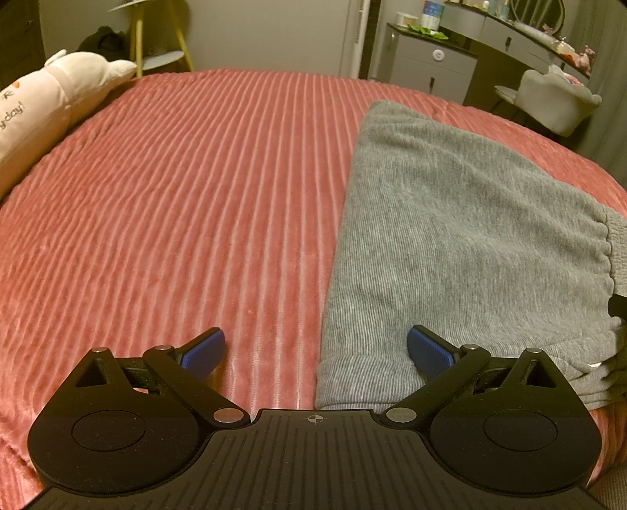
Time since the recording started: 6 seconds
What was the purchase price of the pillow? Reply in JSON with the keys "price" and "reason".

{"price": null, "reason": "The price can't be told from the photo."}

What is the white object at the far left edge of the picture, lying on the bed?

A white pillow with writing

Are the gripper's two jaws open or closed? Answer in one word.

Open

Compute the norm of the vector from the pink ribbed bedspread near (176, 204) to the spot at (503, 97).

1619 millimeters

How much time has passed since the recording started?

6 seconds have passed since the recording started.

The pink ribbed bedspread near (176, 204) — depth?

238 millimeters

